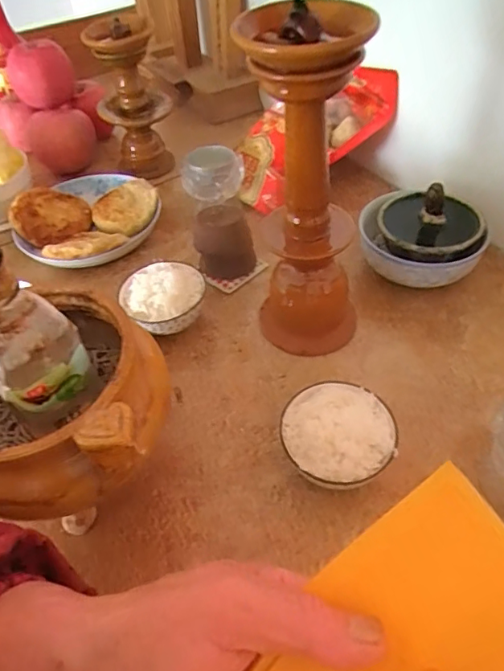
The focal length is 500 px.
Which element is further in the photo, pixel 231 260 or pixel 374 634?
pixel 231 260

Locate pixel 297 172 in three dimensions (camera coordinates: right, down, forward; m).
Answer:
(0.034, -0.124, 0.382)

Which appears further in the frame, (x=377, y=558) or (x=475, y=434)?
(x=475, y=434)

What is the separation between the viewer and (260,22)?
321mm

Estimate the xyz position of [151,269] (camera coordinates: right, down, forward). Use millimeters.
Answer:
(-100, -66, 502)

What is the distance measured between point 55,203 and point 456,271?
1.511 ft

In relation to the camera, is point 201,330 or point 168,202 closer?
point 201,330

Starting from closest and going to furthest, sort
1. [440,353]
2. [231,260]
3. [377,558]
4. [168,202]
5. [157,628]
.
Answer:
[157,628], [377,558], [440,353], [231,260], [168,202]

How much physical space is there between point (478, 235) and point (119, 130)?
1.763 feet

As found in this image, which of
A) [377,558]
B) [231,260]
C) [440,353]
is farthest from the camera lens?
[231,260]

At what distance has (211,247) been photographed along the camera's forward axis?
0.523 metres

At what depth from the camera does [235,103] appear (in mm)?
807

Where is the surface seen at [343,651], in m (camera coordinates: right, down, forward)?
(0.032, 0.110, 0.178)

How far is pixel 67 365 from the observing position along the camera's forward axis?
1.035 ft

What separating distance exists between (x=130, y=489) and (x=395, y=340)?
27.5 centimetres

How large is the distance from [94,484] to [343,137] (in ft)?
1.616

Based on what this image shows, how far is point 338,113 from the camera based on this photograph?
23.81 inches

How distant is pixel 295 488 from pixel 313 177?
24.0 centimetres

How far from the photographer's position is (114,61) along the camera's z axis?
604mm

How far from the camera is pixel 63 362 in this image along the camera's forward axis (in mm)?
313

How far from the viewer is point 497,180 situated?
1.724ft

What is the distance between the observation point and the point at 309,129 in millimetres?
352

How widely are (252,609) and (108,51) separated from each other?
627 mm
